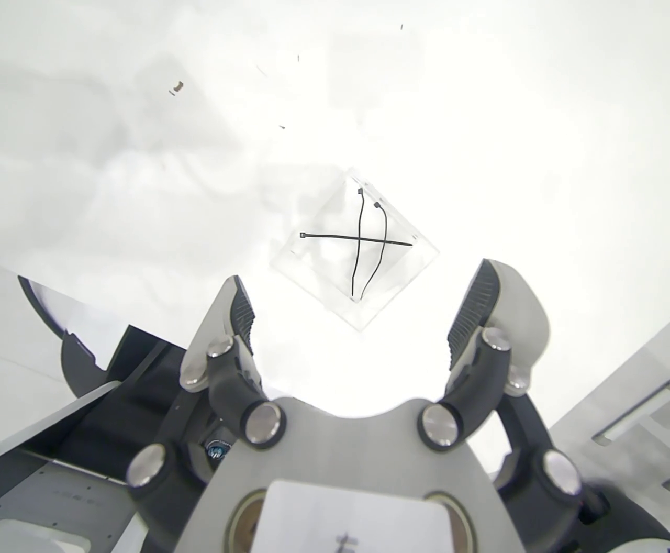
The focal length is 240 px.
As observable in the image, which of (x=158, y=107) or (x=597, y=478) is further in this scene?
(x=597, y=478)

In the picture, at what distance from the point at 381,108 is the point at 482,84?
0.08 metres

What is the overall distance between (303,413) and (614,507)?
2.30m

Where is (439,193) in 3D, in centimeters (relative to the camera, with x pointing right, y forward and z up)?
(7.4, 20.4, 5.7)

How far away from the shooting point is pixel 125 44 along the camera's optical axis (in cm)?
16.3

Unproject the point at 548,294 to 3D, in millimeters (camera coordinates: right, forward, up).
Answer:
(199, 239, -37)

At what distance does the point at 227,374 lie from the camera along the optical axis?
72 millimetres

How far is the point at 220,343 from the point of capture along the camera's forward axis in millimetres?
81

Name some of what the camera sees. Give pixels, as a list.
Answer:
- clear tray (314, 272)

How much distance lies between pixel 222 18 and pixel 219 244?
0.538 feet

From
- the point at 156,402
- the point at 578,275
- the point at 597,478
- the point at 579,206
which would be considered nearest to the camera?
the point at 579,206

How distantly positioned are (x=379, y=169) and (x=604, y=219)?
0.22m

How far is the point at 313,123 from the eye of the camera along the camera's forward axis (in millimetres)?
184

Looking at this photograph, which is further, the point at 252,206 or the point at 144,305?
the point at 144,305

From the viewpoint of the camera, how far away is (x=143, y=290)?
0.22m

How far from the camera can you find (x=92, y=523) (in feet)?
1.27

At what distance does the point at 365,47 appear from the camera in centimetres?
17.1

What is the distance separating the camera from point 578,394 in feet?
0.92
